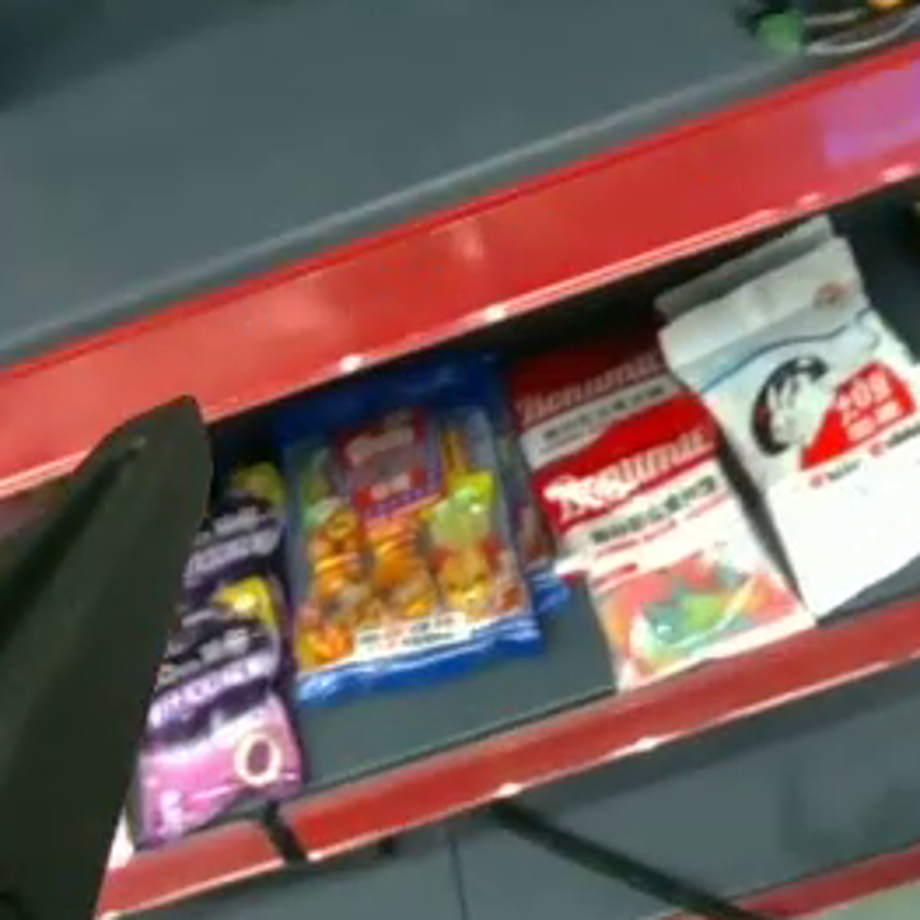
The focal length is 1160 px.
- Find the distance between the crisp bag located at 788,351 and the camera.
A) 237 cm
B) 161 cm
C) 110 cm
D) 75 cm
- D) 75 cm
- Tell me the actual length of the crisp bag located at 788,351.
A) 21 cm
B) 71 cm
C) 47 cm
D) 31 cm
- A) 21 cm
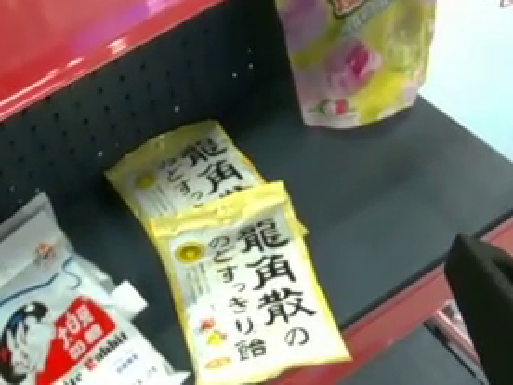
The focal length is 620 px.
- Find the distance between the crisp bag located at 251,305 and the camera.
A) 18 cm
B) 11 cm
C) 31 cm
D) 53 cm
- D) 53 cm
